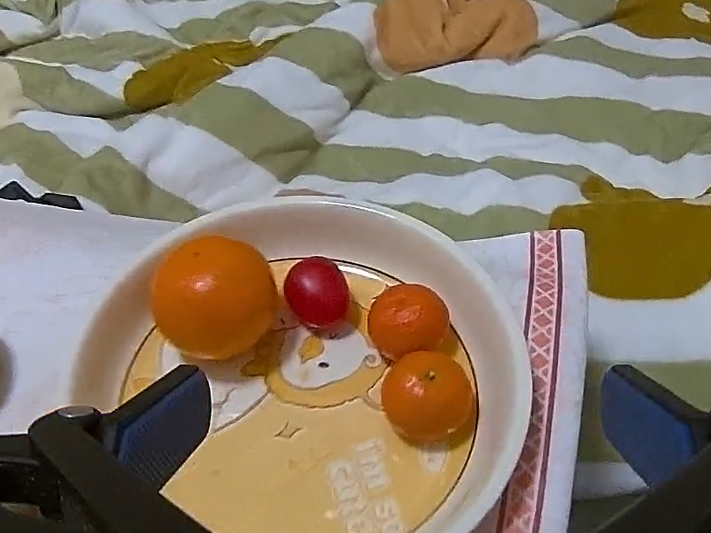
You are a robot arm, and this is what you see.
Grasp planning: width of the small red fruit seen at x=314, y=285?
Answer:
3.0cm
Tell me which of the small red fruit seen at x=314, y=285 and the striped flowered quilt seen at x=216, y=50 is more distant from the lens.
Answer:
the striped flowered quilt
Judging from the image, how far is the small red fruit seen at x=314, y=285 from the striped flowered quilt seen at x=216, y=50?
Answer:
61.8cm
